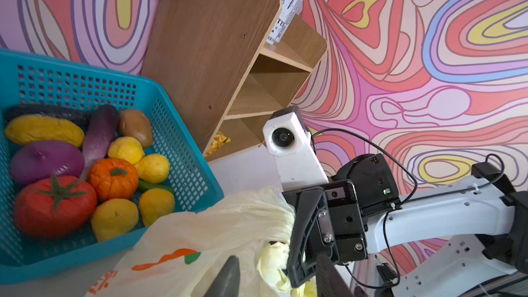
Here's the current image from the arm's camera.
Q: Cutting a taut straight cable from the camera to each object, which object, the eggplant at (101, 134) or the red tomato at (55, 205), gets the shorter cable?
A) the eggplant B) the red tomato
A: B
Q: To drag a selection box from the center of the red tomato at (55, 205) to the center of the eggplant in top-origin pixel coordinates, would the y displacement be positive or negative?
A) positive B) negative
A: B
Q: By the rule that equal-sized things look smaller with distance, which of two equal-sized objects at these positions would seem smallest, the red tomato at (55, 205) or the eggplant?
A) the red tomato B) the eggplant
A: B
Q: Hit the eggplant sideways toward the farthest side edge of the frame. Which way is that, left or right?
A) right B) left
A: A
